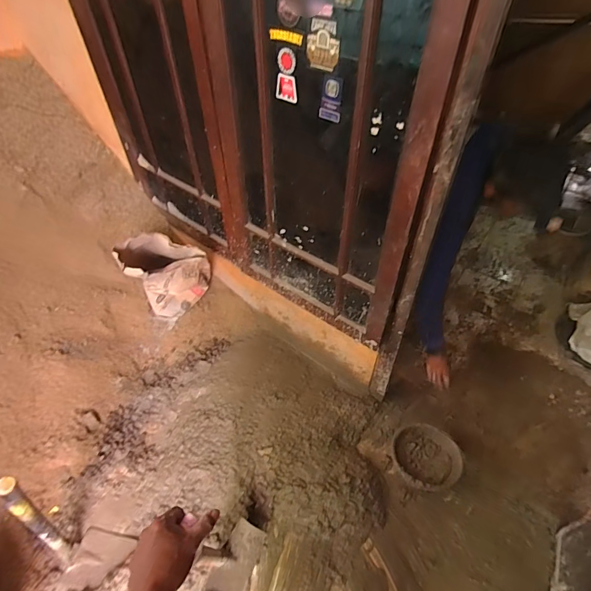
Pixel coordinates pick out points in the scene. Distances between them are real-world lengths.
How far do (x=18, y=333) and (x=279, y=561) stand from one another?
128.5 cm

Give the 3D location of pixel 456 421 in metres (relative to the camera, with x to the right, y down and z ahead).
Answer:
(0.666, 0.519, 1.543)

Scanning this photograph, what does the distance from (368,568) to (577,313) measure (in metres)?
1.478

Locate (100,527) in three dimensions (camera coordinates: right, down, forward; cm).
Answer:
(-70.0, 83.1, 134.2)

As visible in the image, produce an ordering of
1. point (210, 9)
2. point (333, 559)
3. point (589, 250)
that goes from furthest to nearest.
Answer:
point (589, 250) → point (333, 559) → point (210, 9)

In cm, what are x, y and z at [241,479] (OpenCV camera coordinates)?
(-20.3, 68.7, 139.4)

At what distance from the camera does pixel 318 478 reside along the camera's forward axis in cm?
140.2

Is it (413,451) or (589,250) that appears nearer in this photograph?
(413,451)

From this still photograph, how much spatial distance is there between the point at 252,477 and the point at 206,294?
0.882 m

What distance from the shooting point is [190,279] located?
1.636 meters

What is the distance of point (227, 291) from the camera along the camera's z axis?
6.248 ft

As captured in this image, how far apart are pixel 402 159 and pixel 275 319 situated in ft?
3.426

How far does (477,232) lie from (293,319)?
1.411 m

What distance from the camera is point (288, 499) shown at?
4.506ft

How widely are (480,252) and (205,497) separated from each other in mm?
1955

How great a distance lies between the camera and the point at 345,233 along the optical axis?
1.144 m

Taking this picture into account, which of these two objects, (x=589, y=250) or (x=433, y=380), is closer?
(x=433, y=380)

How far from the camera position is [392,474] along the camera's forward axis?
1439 millimetres

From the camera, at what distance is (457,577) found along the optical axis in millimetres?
1240

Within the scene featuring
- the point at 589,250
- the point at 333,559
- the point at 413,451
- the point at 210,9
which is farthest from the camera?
the point at 589,250

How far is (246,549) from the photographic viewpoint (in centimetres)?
123.4

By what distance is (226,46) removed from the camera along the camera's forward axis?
102.0 centimetres

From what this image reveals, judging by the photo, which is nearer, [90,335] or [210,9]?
[210,9]
